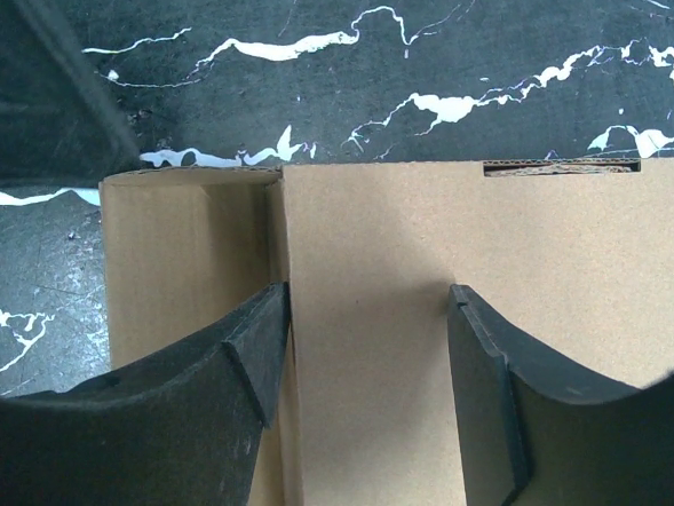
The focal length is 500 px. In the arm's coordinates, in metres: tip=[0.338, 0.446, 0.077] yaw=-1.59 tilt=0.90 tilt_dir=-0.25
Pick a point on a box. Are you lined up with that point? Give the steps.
Box: at (608, 248)
Going straight down, the gripper lands at: (366, 295)
Offset right in the picture ≈ 0.079 m
Offset up in the picture ≈ 0.013 m
Picture right, in the arm's axes = (cos(yaw), sin(yaw)) = (cos(-1.59), sin(-1.59)) = (-0.019, -1.000)
Picture up, in the arm's axes = (-sin(yaw), cos(yaw)) = (1.000, -0.019)
Move = offset right * picture right + offset up * picture up = 0.079 * (-0.019, -1.000) + 0.013 * (1.000, -0.019) = (0.011, -0.079) m
New position = tip + move = (0.338, 0.446) + (0.011, -0.079) = (0.349, 0.367) m
Length of the move = sqrt(0.011^2 + (-0.079)^2) = 0.080 m
Lined up (within 0.02 m)? 0.080 >= 0.02, so no
